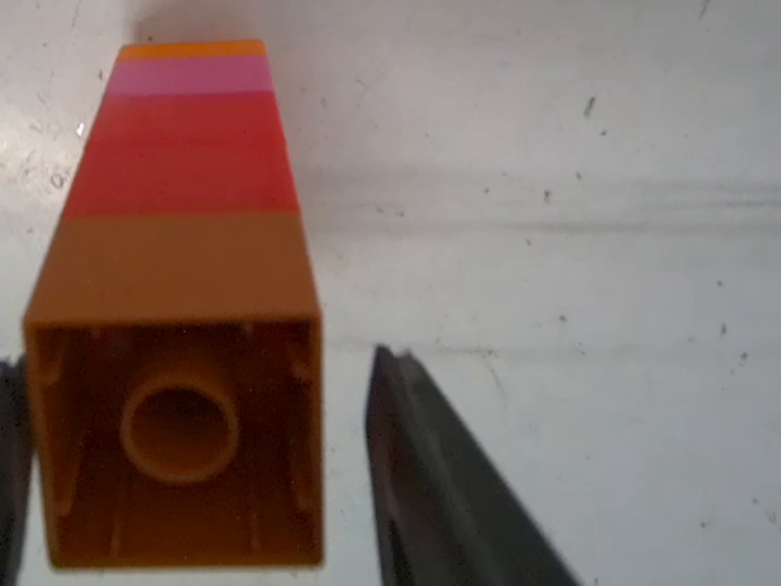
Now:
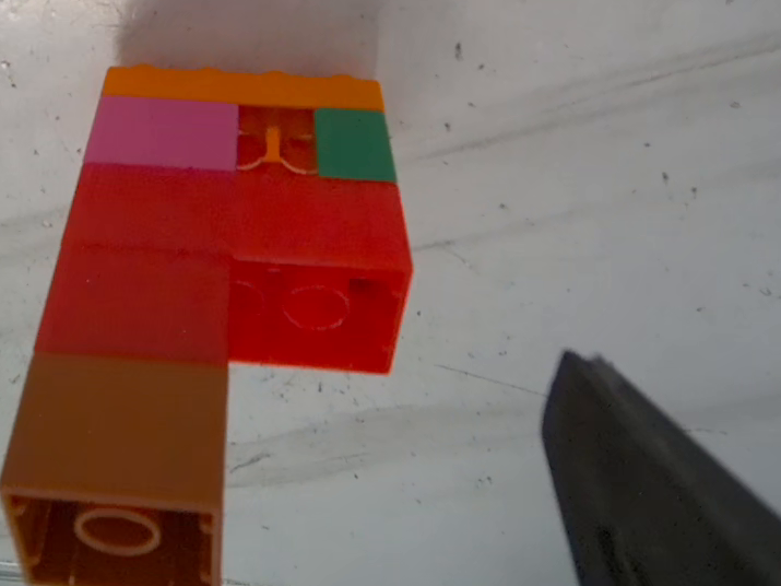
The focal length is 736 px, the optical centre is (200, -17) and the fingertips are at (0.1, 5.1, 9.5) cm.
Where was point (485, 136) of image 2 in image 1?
[577, 220]
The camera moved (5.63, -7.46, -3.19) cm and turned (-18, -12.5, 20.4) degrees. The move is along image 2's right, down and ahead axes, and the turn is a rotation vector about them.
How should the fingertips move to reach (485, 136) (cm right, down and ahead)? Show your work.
In image 1: (577, 220)
Lens distortion: small
Corrected for the turn = (577, 220) rotated by (18, 12.5, -20.4) degrees = (822, -192)
Disparity in x = 822 - 485 = 337 px
Pixels from centre = 822 - 200 = 622 px
Depth = (focal length * move right - pixels from centre * move ahead) / disparity = (736 * 5.63 - 622 * (-3.19)) / 337 = (4143.68 - (-1984.18)) / 337 = 6127.86 / 337 = 18.2 cm
Right of the camera: about 7.1 cm
Down from the camera: about 3.5 cm
Offset = (right, down, depth) - fingertips = (7.1, 3.5, 18.2) - (0.1, 5.1, 9.5) = (7.0, -1.6, 8.7) cm
Would the fingertips close on that exact spot? no
